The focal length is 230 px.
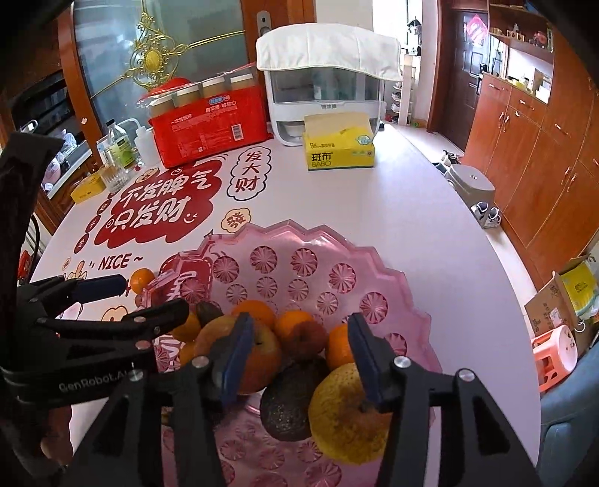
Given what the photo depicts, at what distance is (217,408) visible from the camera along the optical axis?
6.1 cm

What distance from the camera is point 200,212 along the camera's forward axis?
1.200 ft

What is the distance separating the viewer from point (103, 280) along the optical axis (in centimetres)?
13.9

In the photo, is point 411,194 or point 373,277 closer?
point 373,277

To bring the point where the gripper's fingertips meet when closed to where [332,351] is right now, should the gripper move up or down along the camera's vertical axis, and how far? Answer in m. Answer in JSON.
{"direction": "down", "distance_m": 0.037}

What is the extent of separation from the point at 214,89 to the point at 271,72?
0.507 feet

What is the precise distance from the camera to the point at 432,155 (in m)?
1.887

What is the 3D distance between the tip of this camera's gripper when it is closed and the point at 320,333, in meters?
0.051

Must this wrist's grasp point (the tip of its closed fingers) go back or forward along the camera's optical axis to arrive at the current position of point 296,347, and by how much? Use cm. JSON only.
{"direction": "forward", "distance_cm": 4.1}

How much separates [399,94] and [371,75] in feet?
9.337

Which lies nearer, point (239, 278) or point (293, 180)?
point (239, 278)

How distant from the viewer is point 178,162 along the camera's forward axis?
48.2cm

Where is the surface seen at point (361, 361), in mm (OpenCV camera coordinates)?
(26, 43, 87)

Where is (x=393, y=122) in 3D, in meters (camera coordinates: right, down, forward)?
(1.241, -1.798, 2.472)

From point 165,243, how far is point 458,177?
4.278 ft

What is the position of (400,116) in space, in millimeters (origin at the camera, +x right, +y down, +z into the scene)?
(1317, -1856, 2367)

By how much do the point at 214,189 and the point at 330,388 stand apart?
0.401 meters

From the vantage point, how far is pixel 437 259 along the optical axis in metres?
0.273

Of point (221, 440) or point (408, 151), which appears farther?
point (408, 151)

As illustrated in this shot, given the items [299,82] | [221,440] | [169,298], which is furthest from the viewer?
[299,82]

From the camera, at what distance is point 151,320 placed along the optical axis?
105mm

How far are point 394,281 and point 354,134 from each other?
32.1 centimetres

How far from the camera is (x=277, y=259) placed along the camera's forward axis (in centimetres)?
23.7

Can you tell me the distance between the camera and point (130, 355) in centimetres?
6.8

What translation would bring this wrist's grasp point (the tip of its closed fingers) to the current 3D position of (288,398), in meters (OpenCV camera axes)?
(-0.009, 0.064, 0.013)

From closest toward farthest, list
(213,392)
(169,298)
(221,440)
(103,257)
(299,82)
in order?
(213,392)
(221,440)
(169,298)
(103,257)
(299,82)

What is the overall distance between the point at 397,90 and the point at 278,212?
10.257 ft
